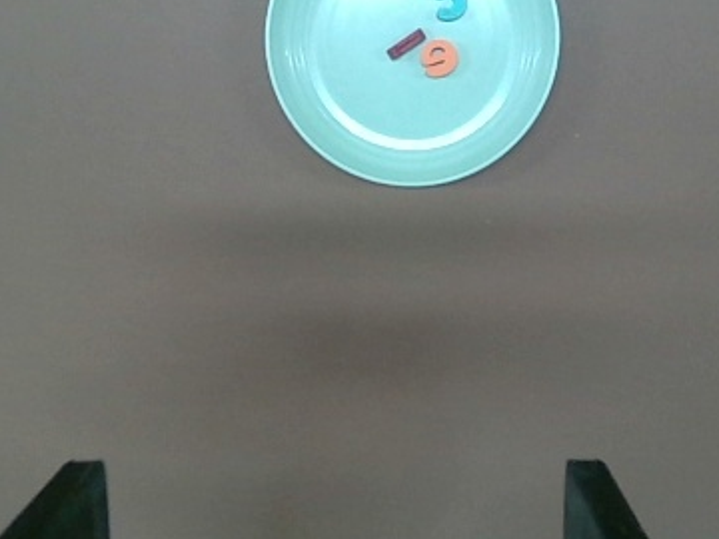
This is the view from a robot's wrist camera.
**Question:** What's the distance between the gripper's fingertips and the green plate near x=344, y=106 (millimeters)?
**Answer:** 399 millimeters.

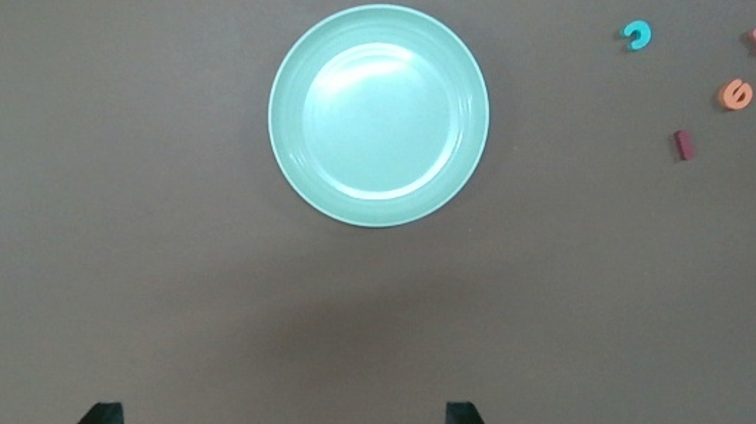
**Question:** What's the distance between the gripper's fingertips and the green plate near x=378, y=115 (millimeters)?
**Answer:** 377 millimeters.

